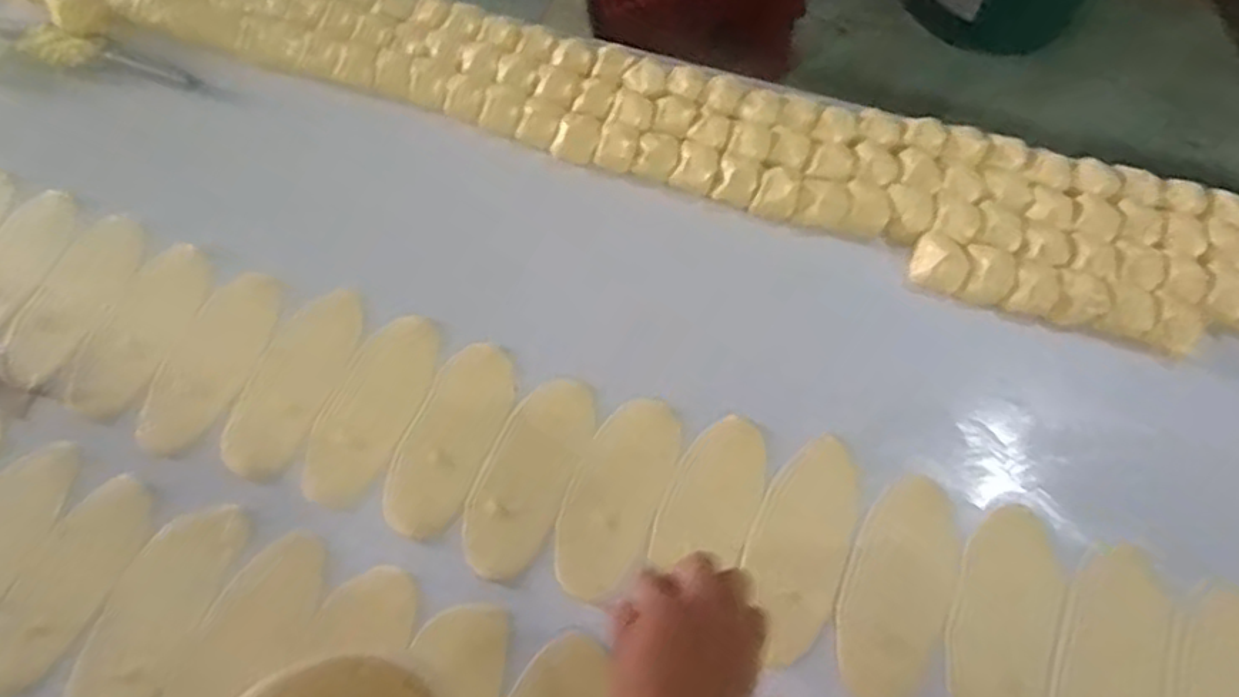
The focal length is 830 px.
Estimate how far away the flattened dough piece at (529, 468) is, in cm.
70.4
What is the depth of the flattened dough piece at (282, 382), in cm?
74.9
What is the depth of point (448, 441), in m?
0.718
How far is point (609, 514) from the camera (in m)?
0.690
